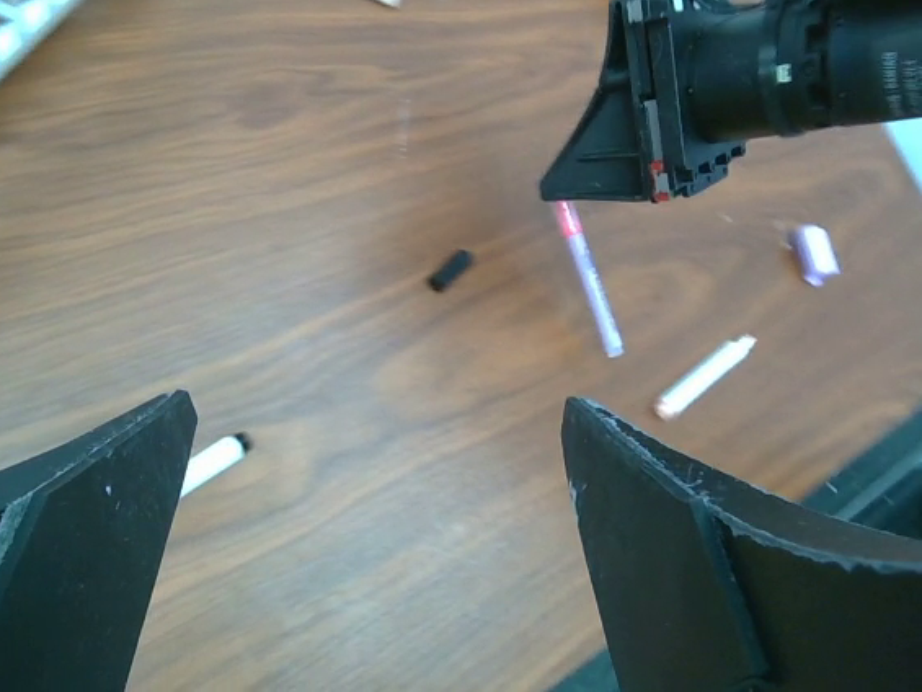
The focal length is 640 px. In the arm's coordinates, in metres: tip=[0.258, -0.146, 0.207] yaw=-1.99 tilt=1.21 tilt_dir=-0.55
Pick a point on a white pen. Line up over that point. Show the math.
White pen: pixel (731, 353)
Spot straight below the gripper: (262, 476)
Error right in the picture: about 0.324 m
Error up in the picture: about 0.095 m
Picture right, in the arm's axes = (cos(yaw), sin(yaw)) = (cos(-1.99), sin(-1.99)) = (-0.407, -0.913)
Picture up, in the arm's axes = (-sin(yaw), cos(yaw)) = (0.913, -0.407)
Move = error right * picture right + error up * picture up = 0.324 * (-0.407, -0.913) + 0.095 * (0.913, -0.407) = (-0.045, -0.334) m
Goal = tip + move = (0.258, -0.146) + (-0.045, -0.334) = (0.213, -0.480) m
Distance to move = sqrt((-0.045)^2 + (-0.334)^2) = 0.337 m
Lined up already (within 0.02 m)? 0.337 >= 0.02, so no
